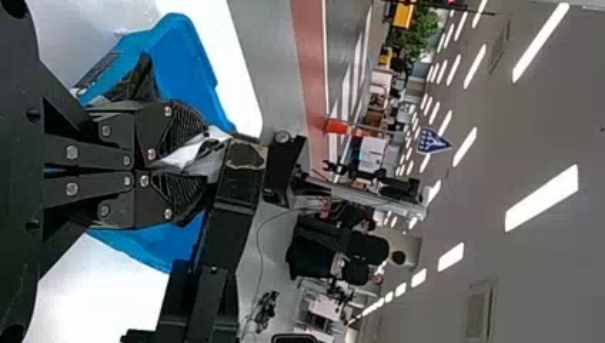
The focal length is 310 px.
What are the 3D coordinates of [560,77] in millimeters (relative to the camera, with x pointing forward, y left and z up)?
(3427, -2883, 1037)

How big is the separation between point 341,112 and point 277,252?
130.06 inches

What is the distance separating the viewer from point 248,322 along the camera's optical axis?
3932mm

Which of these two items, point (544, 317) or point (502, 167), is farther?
point (502, 167)

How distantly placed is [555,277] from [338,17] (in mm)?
3884

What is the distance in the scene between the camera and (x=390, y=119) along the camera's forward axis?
10085mm

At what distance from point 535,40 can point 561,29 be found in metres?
0.512

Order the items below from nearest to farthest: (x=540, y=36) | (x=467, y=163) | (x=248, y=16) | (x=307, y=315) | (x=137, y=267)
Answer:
1. (x=137, y=267)
2. (x=248, y=16)
3. (x=540, y=36)
4. (x=467, y=163)
5. (x=307, y=315)

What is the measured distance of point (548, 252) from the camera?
110.81 inches

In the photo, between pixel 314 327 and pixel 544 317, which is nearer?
pixel 544 317

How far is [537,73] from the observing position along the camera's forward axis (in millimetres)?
3960

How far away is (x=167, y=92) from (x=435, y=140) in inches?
183.66

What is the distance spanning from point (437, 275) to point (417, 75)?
6920 mm

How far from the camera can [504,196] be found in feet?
12.868

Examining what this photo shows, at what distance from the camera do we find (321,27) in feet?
12.120

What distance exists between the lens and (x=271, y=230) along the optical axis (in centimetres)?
387.2

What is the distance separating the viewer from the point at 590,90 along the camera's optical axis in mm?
2875

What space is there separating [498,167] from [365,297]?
4.900 m

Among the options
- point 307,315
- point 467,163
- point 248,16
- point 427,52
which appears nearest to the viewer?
point 248,16

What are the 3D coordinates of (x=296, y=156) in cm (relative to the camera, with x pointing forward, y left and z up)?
(281.7, 6.2, 12.6)

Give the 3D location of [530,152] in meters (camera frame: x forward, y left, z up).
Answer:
(3.616, -2.686, 0.214)

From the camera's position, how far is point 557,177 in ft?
9.764
